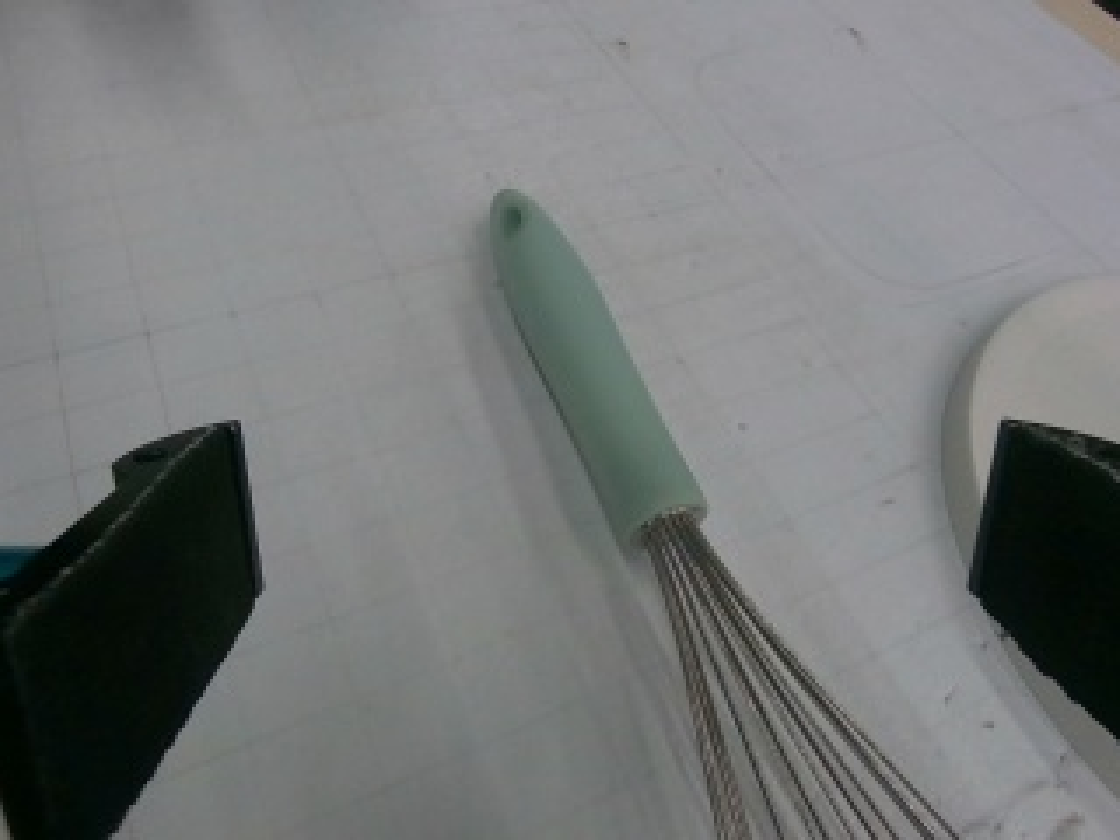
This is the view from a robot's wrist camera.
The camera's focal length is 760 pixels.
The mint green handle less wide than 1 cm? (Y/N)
N.
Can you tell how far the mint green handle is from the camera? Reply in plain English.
I'd estimate 17.5 cm.
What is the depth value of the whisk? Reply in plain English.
It's about 16.8 cm away.
